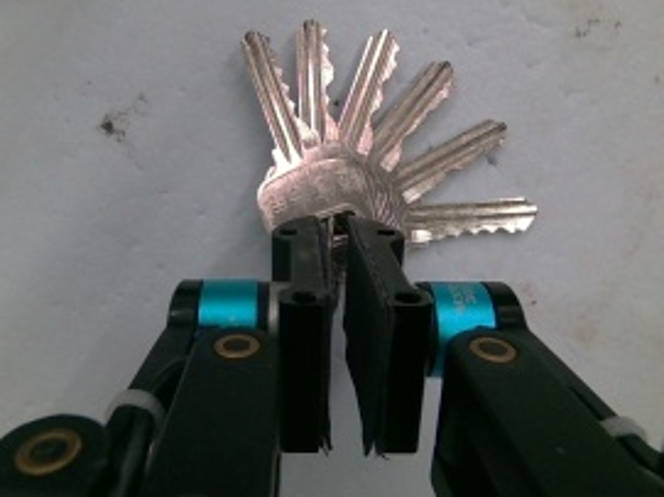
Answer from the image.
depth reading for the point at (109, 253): 11.4 cm
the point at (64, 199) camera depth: 11.3 cm
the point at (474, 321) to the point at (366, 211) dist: 3.5 cm
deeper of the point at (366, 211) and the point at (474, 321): the point at (366, 211)
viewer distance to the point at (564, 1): 13.3 cm
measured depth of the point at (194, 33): 11.9 cm
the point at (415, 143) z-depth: 12.6 cm
